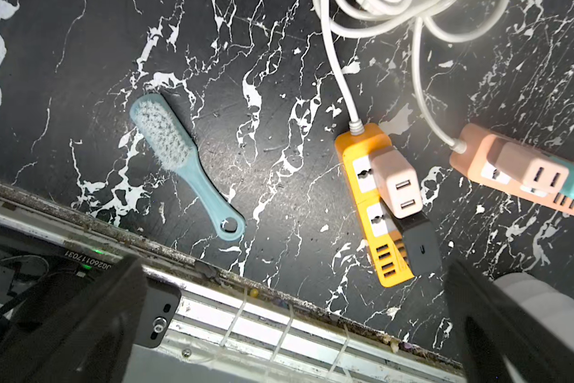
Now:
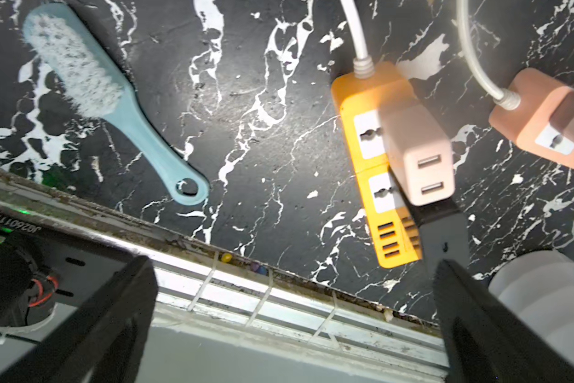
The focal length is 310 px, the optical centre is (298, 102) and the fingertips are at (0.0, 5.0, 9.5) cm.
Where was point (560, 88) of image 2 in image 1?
[490, 135]
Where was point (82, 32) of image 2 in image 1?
[169, 112]
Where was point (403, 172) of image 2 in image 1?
[388, 196]
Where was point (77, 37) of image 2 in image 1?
[167, 114]
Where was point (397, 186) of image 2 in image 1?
[388, 212]
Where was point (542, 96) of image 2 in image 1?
[479, 141]
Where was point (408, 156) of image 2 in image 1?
[389, 181]
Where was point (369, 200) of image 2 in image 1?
[368, 226]
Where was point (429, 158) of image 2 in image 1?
[403, 182]
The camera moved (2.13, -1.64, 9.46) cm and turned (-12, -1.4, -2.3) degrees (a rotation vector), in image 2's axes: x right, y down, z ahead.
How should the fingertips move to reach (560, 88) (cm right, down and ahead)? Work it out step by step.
In image 1: (490, 135)
Lens distortion: small
Corrected for the turn = (490, 135) rotated by (12, 1.4, 2.3) degrees = (500, 78)
Disparity in x = 500 - 560 = -60 px
Pixels from centre = 500 - 298 = 202 px
Depth = (focal length × move right - pixels from centre × move ahead) / disparity = (310 × 2.13 - 202 × 9.46) / (-60) = (660.3 - 1910.92) / (-60) = -1250.62 / (-60) = 20.8 cm
Right of the camera = (x - centre x) × depth / focal length = (560 - 298) × 20.8 / 310 = 17.6 cm
Down from the camera = (y - centre y) × depth / focal length = (88 - 102) × 20.8 / 310 = -0.9 cm
From the fingertips = (right, down, depth) - fingertips = (17.6, -0.9, 20.8) - (0.0, 5.0, 9.5) = (17.6, -5.9, 11.3) cm
Between the fingers? no
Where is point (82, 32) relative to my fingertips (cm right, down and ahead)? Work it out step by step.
In image 1: (169, 112)
Lens distortion: small
Corrected for the turn = (169, 112) rotated by (12, 1.4, 2.3) degrees = (177, 42)
Disparity in x = 177 - 82 = 95 px
Pixels from centre = 177 - 298 = -121 px
Depth = (focal length × move right - pixels from centre × move ahead) / disparity = (310 × 2.13 - (-121) × 9.46) / 95 = (660.3 - (-1144.66)) / 95 = 1804.96 / 95 = 19.0 cm
Right of the camera ≈ -13.3 cm
Down from the camera ≈ -4.0 cm
From the fingertips = (right, down, depth) - fingertips = (-13.3, -4.0, 19.0) - (0.0, 5.0, 9.5) = (-13.3, -9.0, 9.5) cm
Between the fingers? no
